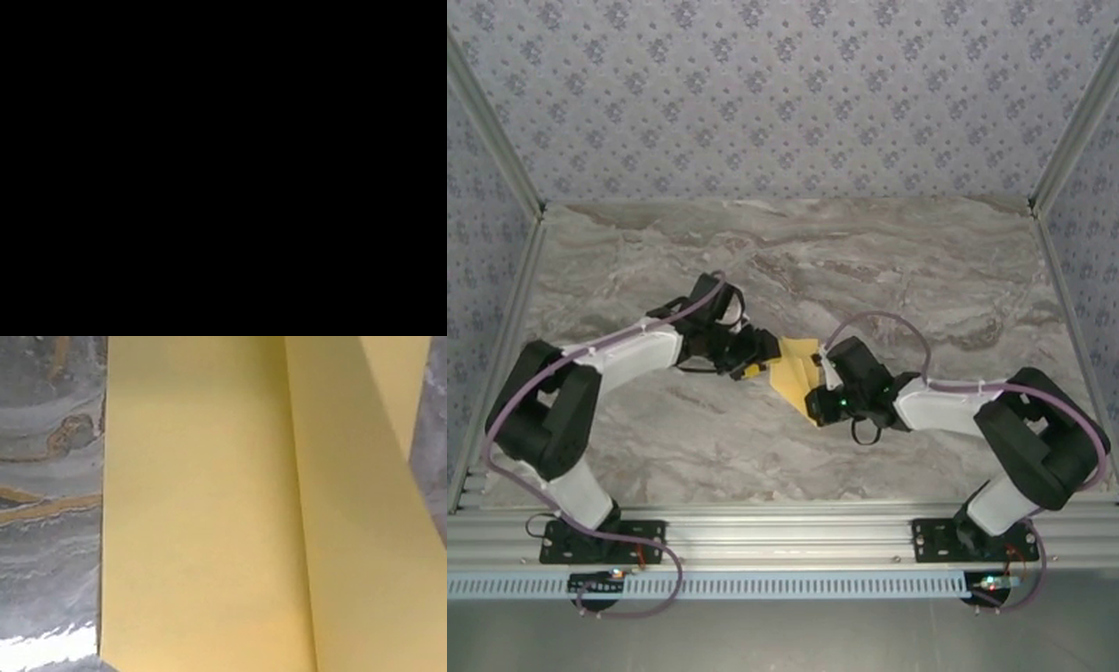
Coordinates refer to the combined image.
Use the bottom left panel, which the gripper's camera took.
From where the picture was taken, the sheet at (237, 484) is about 14.8 centimetres away.
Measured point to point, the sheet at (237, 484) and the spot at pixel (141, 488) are 2.4 centimetres apart.
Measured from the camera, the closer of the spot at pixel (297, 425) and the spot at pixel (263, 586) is the spot at pixel (297, 425).
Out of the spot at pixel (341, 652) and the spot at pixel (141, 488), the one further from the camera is the spot at pixel (341, 652).
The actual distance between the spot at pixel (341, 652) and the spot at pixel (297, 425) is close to 6.2 centimetres.
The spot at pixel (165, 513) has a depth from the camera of 14.0 centimetres.
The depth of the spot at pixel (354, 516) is 13.0 centimetres.
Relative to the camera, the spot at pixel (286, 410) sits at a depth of 15.0 centimetres.
